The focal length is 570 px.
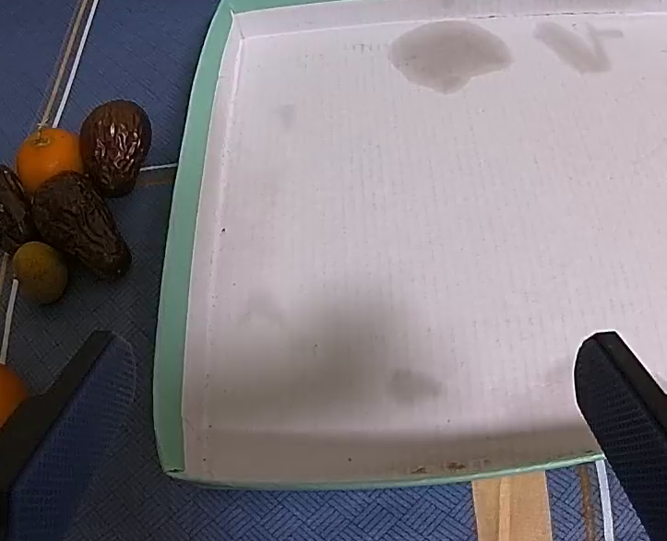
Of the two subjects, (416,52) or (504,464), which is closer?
(504,464)

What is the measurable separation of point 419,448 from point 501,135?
0.138 meters

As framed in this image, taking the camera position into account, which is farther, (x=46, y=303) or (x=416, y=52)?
(x=416, y=52)

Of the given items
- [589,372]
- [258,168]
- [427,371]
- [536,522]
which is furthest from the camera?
[258,168]

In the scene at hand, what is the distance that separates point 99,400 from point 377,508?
0.117 meters

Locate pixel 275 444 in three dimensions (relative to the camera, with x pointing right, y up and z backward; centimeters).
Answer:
(-2.0, -6.2, -19.3)

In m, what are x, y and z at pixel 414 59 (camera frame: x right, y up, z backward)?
(0.040, 0.103, -0.262)

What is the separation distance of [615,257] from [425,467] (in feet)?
0.357

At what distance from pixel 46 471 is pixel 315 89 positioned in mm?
223

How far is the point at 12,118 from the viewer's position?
0.285 meters

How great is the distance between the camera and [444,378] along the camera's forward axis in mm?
195

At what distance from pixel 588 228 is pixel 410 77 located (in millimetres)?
111

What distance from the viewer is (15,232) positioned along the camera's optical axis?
0.746 feet

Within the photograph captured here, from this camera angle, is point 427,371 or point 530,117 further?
point 530,117

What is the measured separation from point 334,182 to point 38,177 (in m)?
0.137

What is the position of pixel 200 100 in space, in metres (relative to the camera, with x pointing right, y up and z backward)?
(-0.059, 0.073, -0.236)

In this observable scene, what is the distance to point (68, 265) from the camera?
0.773 ft

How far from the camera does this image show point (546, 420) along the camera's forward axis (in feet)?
0.602

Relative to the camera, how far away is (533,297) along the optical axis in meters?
0.203

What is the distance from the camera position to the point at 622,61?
0.247m

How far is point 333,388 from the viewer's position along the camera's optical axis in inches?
7.84

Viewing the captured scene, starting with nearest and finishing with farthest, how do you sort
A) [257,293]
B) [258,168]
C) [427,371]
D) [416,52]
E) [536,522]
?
[536,522], [427,371], [257,293], [258,168], [416,52]

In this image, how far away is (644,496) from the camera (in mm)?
79
